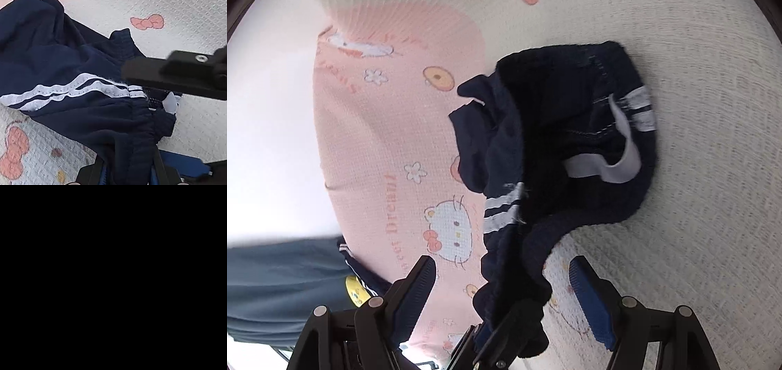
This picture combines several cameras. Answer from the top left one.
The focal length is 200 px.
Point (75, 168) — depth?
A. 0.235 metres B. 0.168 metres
B
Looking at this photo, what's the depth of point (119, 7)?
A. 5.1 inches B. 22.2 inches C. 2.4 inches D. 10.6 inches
D
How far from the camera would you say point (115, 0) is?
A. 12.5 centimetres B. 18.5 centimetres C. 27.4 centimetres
C
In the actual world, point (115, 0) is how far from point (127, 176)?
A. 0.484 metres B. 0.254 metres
B
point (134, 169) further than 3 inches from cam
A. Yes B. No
A
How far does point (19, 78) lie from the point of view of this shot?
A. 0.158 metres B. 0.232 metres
A
